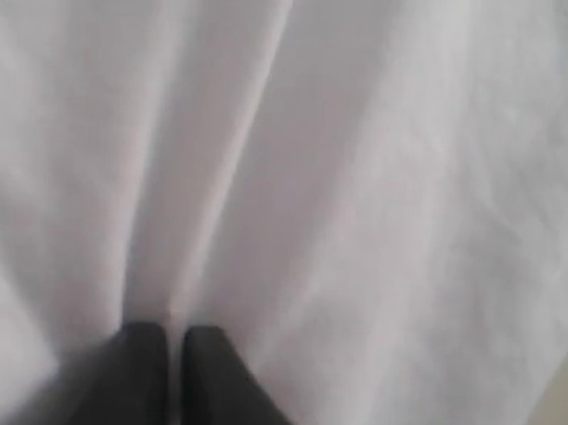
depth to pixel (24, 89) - 10.6 cm
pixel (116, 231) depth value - 11.9 cm
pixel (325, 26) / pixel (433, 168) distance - 3.9 cm
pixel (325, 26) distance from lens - 14.0 cm
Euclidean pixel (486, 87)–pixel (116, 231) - 8.9 cm
